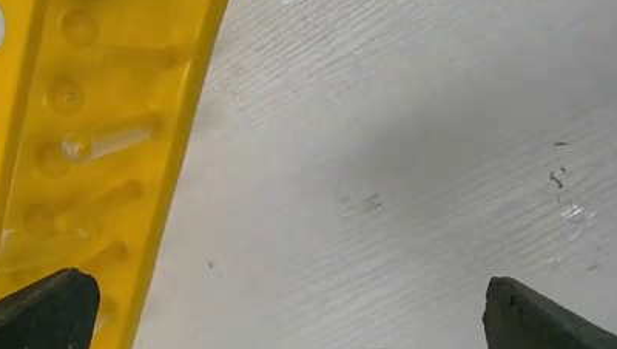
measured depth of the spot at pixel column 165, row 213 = 32.9 cm.
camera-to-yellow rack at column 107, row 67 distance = 30.7 cm.
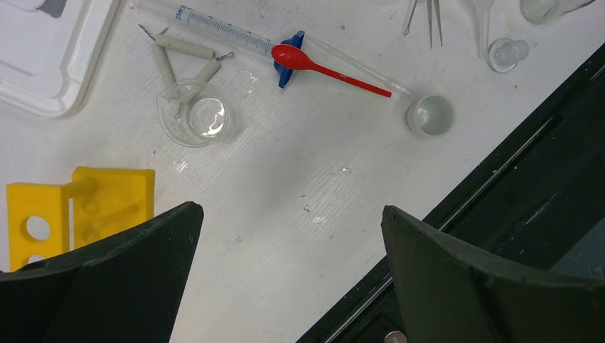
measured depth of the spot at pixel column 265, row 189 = 34.4 cm.
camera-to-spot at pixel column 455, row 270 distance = 7.8 cm.
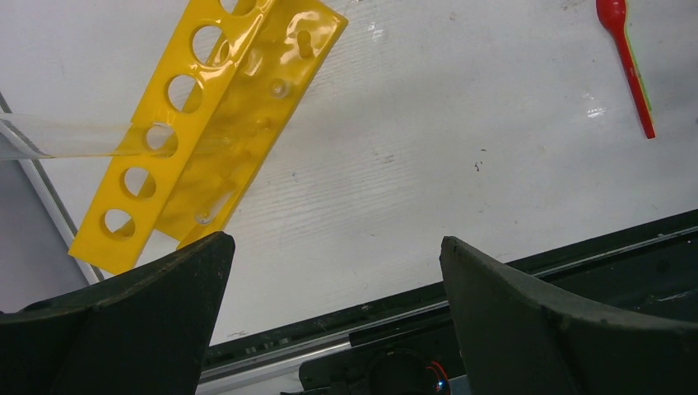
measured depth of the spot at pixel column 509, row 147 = 32.6 cm.
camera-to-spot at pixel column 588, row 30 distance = 30.1 cm.
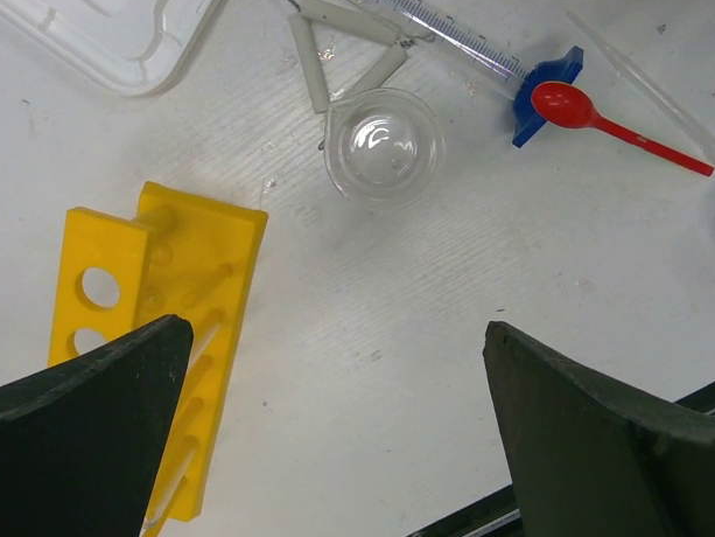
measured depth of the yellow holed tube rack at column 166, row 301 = 32.1 cm.
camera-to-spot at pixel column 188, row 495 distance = 36.3 cm.
